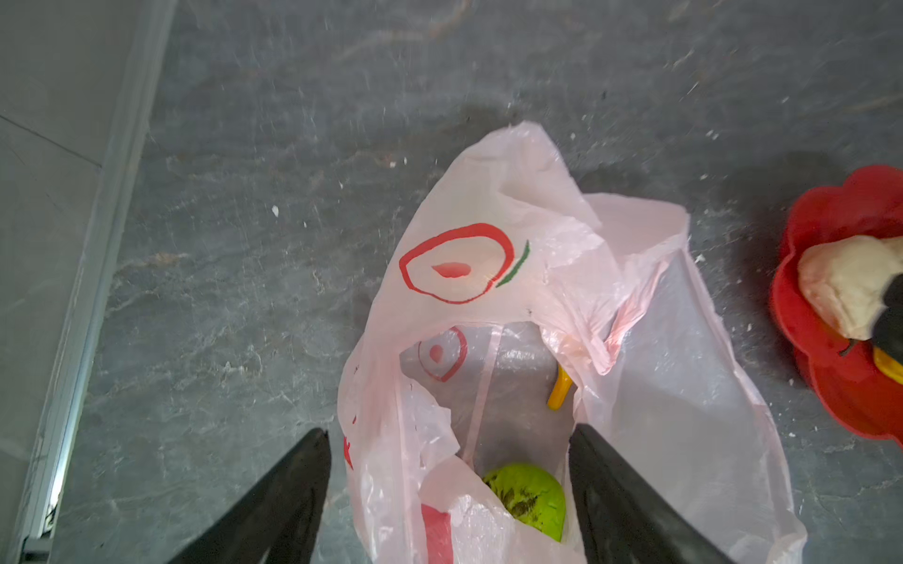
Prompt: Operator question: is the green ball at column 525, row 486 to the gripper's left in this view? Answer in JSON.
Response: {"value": false}

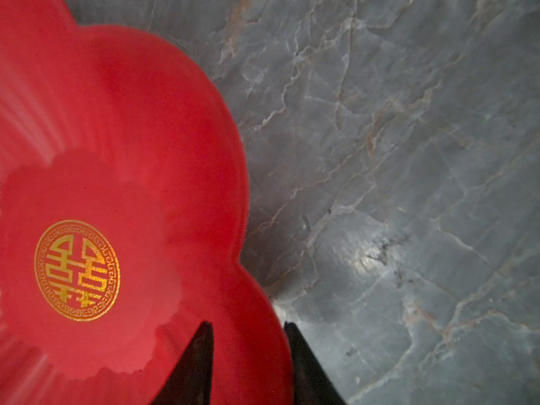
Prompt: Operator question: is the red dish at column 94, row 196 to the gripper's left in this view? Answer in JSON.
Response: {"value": true}

